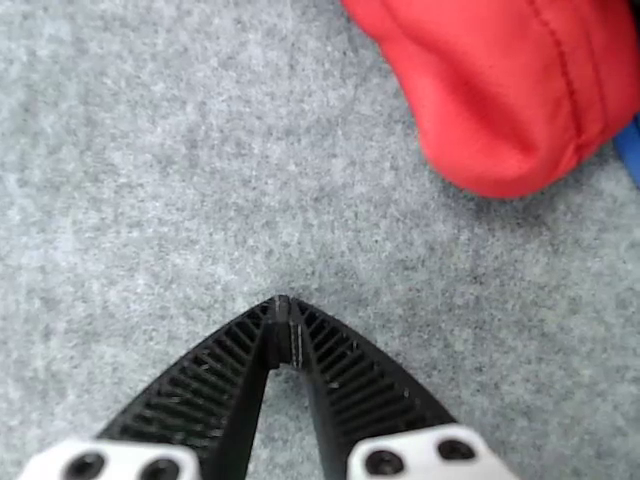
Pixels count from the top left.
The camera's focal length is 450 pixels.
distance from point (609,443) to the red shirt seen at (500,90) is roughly 9.6 cm
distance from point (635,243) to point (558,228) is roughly 2.0 cm
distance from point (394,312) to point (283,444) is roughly 5.1 cm
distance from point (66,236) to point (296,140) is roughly 7.5 cm
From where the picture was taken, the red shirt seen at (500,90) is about 9.9 cm away.
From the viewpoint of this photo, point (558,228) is 12.3 cm away.
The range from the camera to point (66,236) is 13.8 cm.
